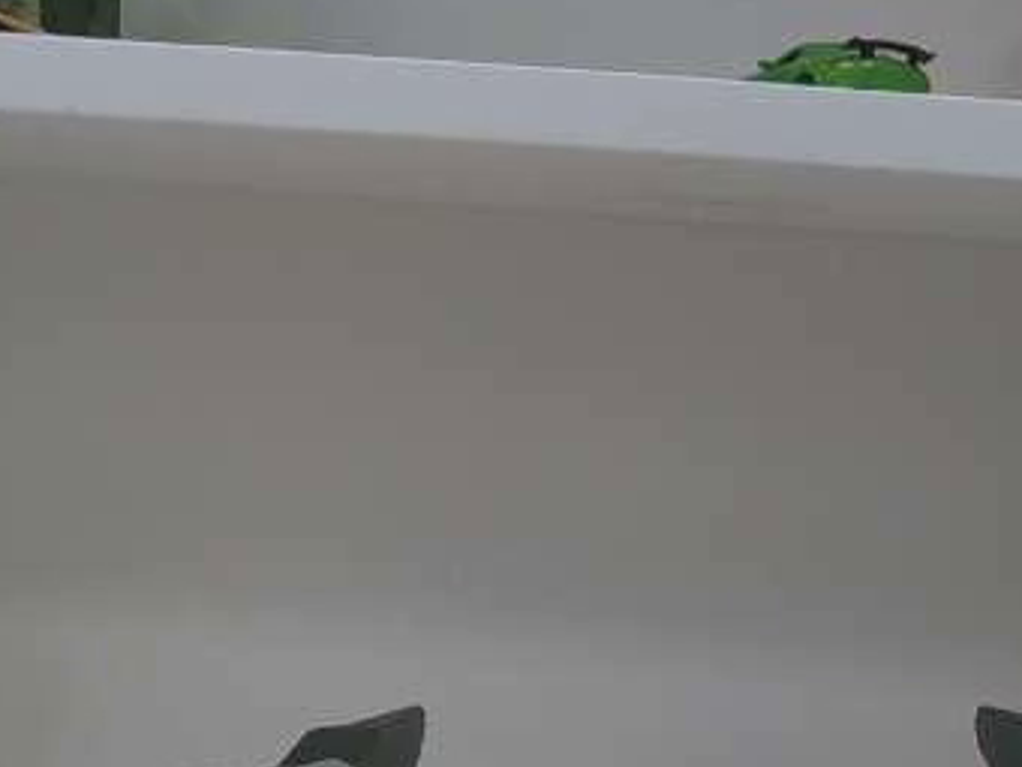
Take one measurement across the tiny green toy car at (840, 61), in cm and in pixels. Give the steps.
Actual size ≈ 4.7 cm
Opposite edges: (769, 57), (928, 68)
Apparent size = sqrt((928 - 769)^2 + (68 - 57)^2) = 159 px
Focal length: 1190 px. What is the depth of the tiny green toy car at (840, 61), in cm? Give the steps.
Depth = focal length * actual size / apparent size = 1190 * 4.7 / 159 = 35.2 cm
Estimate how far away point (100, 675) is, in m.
0.548
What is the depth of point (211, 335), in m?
0.524
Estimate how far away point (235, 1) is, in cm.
50.4
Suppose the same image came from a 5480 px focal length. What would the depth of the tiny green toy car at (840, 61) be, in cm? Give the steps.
Depth = focal length * actual size / apparent size = 5480 * 4.7 / 159 = 162.0 cm
